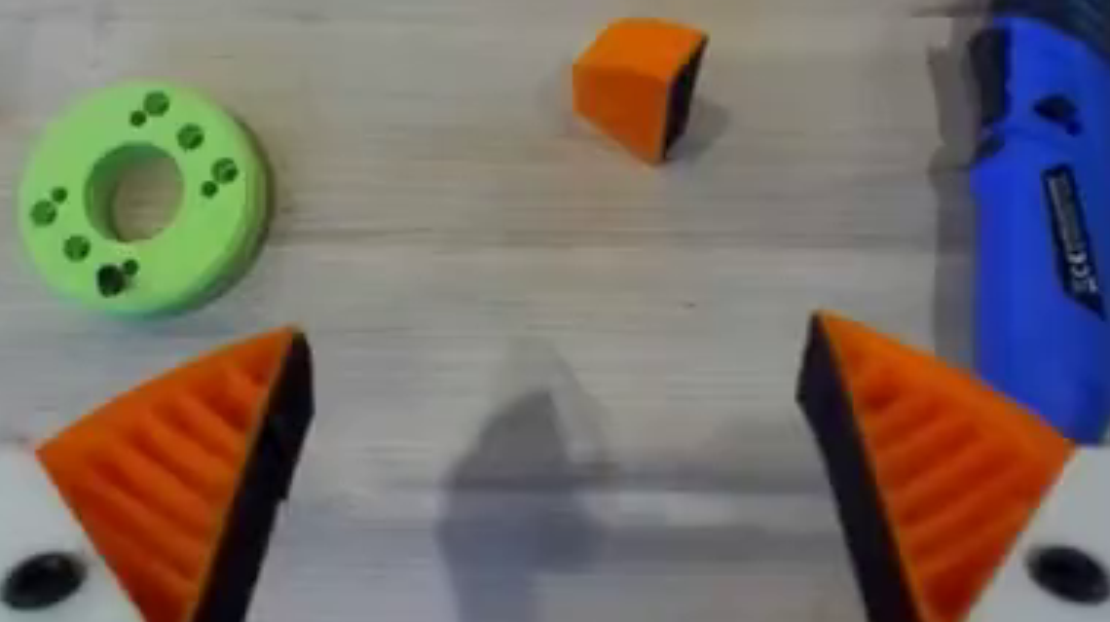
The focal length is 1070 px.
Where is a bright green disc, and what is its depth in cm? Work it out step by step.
Pixel: (138, 121)
Edge pixels: (18, 198), (270, 198)
Size in the image = 270 - 18 = 252 px
Actual size: about 9.3 cm
Distance from the camera = focal length * actual size / size in the image = 1070 * 9.3 / 252 = 39.5 cm
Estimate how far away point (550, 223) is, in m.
0.406
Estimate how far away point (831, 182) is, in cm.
40.4
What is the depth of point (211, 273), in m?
0.388
